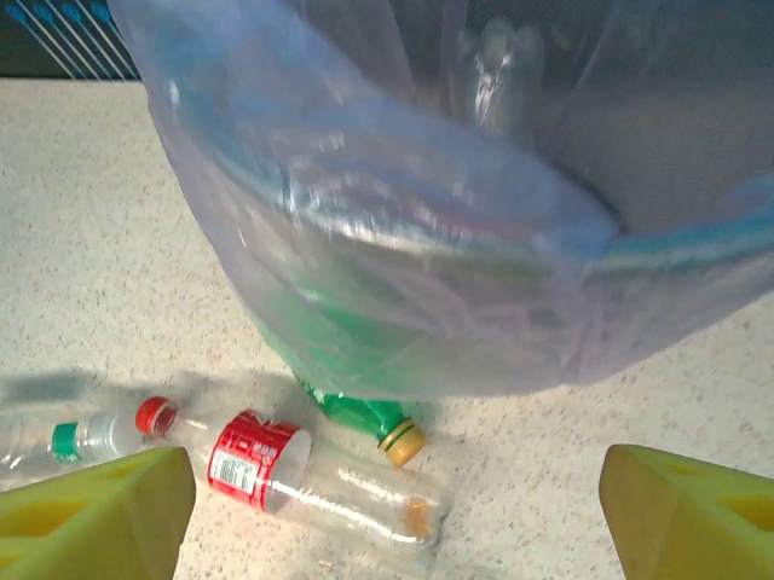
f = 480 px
Question: gripper left or right of the white bottle at pixel (267, 464)?
Answer: Right

Question: Hey, how would you shift the white bottle at pixel (267, 464) so it ends up where the green bottle at pixel (380, 419) is? Use the camera's left/right, up/down and forward/back.
Answer: Right by 0.073 metres; up by 0.024 metres; forward by 0.021 metres

